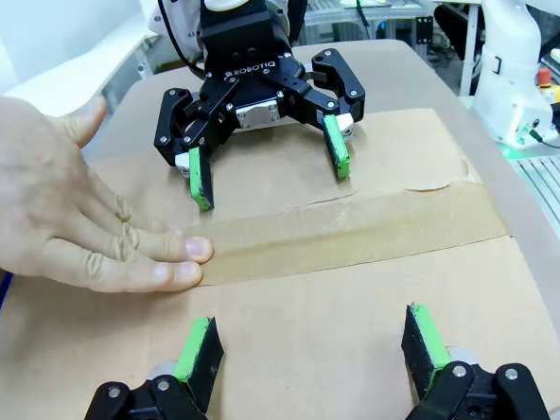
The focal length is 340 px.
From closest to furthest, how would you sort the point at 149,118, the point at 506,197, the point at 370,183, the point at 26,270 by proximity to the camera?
the point at 26,270 → the point at 370,183 → the point at 506,197 → the point at 149,118

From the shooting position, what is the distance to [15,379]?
13.9cm

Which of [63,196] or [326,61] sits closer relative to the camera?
[63,196]

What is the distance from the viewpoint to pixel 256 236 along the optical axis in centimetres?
20.3

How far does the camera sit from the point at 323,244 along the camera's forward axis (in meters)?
0.191

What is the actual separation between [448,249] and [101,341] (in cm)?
19.4

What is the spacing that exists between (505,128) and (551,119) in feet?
0.450

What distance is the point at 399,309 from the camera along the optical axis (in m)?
0.146

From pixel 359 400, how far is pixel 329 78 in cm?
21.9

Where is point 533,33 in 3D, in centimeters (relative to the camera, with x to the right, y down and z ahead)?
(44.6, -31.6, 43.0)

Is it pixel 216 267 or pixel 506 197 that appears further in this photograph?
pixel 506 197

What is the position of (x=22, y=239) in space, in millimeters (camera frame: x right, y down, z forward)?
(-115, 13, 122)

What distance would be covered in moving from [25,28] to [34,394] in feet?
5.898

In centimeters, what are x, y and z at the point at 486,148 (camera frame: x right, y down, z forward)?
(26.4, -8.0, 37.9)

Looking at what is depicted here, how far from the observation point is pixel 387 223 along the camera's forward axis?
193 millimetres

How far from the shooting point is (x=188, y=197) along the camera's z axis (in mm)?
237

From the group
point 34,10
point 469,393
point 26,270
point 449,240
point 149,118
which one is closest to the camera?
point 469,393

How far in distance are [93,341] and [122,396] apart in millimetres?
86

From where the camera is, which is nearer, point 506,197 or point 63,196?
point 63,196

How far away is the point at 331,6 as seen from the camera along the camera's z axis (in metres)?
1.431

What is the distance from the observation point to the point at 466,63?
5.253 ft

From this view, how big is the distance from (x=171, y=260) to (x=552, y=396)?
0.693ft

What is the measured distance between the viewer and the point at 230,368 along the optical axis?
13.9 centimetres
